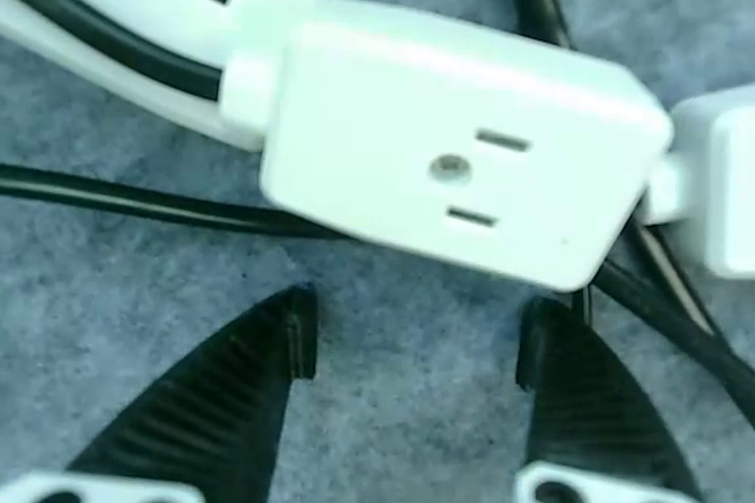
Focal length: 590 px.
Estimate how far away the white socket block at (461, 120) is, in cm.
9.8
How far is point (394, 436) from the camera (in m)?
0.143
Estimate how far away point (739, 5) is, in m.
0.113
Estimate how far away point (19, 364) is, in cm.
15.2
